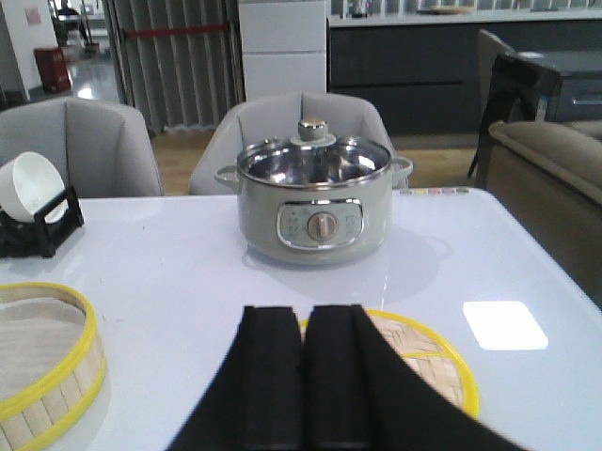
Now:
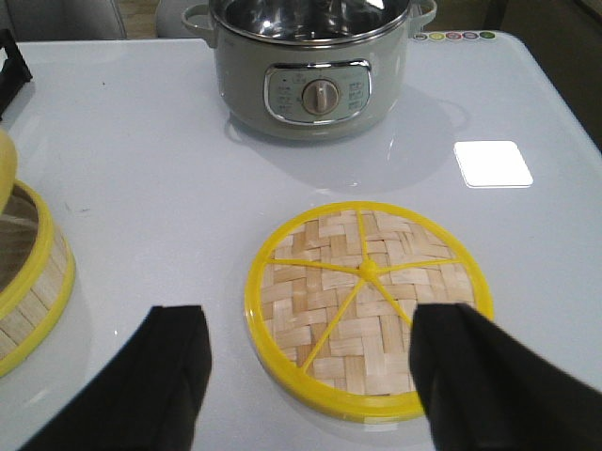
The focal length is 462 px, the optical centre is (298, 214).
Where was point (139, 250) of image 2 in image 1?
[164, 351]
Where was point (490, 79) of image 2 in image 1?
[467, 222]
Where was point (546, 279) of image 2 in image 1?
[529, 375]
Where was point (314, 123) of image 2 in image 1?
[318, 248]
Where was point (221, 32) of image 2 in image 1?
[245, 182]
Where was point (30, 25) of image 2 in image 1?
[85, 188]
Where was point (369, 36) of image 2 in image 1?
[359, 181]
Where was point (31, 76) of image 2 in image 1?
[83, 222]
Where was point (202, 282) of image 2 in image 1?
hidden
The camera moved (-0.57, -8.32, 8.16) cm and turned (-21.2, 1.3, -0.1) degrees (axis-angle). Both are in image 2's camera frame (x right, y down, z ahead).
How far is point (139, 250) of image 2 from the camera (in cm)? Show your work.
Match in image 1: (164, 351)
Lens distortion: small
Corrected for the turn = (164, 351) rotated by (21.2, -1.3, 0.1) degrees = (158, 176)
Shift in y = 176 - 250 = -74 px
Pixels from centre = 176 - 214 = -38 px
Depth = (focal length * move down - pixels from centre * move ahead) / shift = (462 * (-8.32) - (-38) * 8.16) / (-74) = (-3843.84 - (-310.08)) / (-74) = -3533.76 / (-74) = 47.8 cm
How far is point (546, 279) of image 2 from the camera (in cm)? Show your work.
Match in image 1: (529, 375)
Lens distortion: small
Corrected for the turn = (529, 375) rotated by (21.2, -1.3, 0.1) degrees = (504, 198)
Shift in y = 198 - 279 = -81 px
Pixels from centre = 198 - 214 = -16 px
Depth = (focal length * move down - pixels from centre * move ahead) / shift = (462 * (-8.32) - (-16) * 8.16) / (-81) = (-3843.84 - (-130.56)) / (-81) = -3713.28 / (-81) = 45.8 cm
